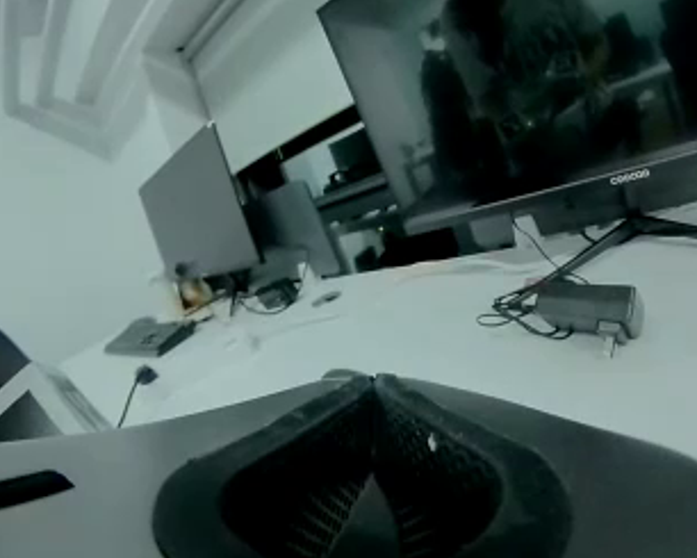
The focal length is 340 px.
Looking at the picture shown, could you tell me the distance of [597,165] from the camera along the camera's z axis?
0.990ft

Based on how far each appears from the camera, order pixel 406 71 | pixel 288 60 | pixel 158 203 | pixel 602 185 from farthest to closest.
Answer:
pixel 158 203 > pixel 288 60 > pixel 406 71 > pixel 602 185

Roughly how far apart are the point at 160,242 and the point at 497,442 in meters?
1.285

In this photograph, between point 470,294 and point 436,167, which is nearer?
point 436,167

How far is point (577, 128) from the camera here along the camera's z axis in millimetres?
295

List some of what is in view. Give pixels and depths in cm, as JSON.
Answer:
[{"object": "large monitor", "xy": [607, 62], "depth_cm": 24.4}]

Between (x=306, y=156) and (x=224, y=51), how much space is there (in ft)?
1.741

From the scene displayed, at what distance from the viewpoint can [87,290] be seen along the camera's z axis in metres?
1.594

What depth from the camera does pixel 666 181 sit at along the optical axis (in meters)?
0.333

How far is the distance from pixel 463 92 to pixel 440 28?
0.267 ft

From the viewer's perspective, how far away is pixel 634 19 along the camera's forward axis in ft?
0.677

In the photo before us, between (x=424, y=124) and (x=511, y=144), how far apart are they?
0.111 m

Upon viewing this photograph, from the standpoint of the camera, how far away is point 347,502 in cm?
9.8

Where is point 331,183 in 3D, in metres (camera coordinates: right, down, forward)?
(-0.064, -0.342, 1.200)

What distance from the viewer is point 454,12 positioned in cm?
30.1

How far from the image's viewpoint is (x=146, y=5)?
0.960m

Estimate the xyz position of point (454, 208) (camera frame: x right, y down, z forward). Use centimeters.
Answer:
(13.9, -9.0, 42.9)

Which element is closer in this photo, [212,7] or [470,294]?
[470,294]
